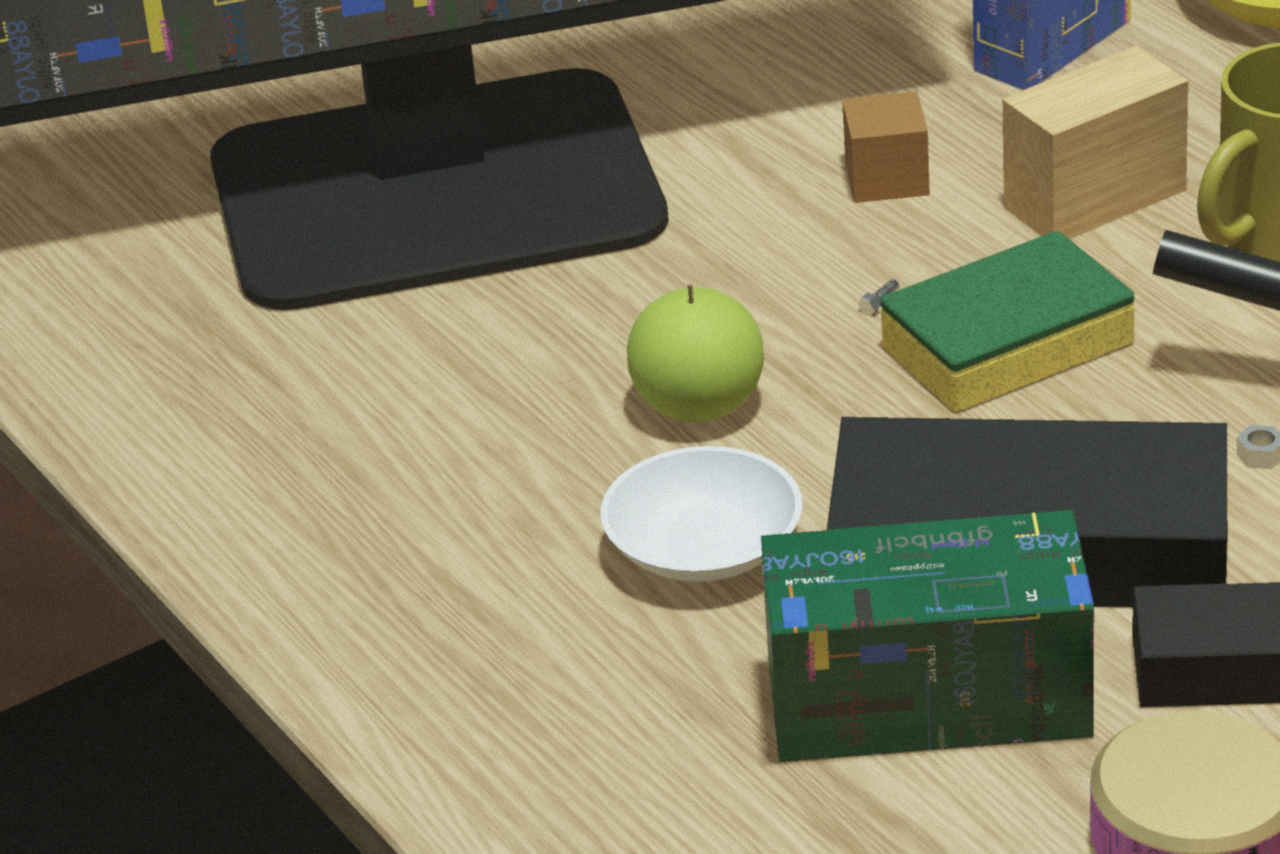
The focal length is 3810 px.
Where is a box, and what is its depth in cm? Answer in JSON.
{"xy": [928, 636], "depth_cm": 156.4}
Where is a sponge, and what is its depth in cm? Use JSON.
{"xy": [1007, 320], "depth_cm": 179.7}
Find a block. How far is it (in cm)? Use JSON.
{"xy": [1095, 143], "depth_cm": 187.8}
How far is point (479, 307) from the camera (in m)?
1.890
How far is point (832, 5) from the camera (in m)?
2.102
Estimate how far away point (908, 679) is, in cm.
157.8
